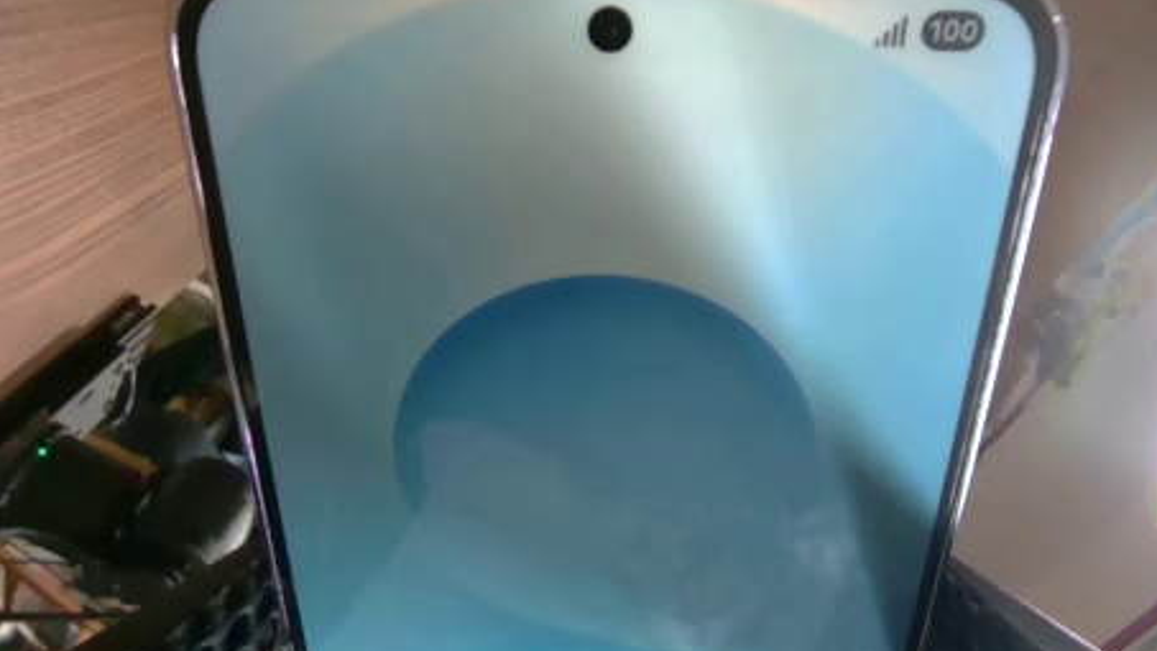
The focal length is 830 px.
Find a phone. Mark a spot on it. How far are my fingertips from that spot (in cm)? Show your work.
Where the fingertips would meet: at (603, 584), depth ≈ 9.5 cm
Phone: at (619, 190), depth ≈ 7.4 cm
Ahead = object depth − fingertip depth = 7.4 − 9.5 = -2.1 cm
Right of the fingertips ≈ 0.2 cm
Down from the fingertips ≈ -4.3 cm
Total distance = √(ahead² + right² + down²) = √((-2.1)² + 0.2² + (-4.3)²) = 4.8 cm
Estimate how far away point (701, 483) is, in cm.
8.6
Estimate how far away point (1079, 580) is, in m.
2.60
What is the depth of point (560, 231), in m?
0.07
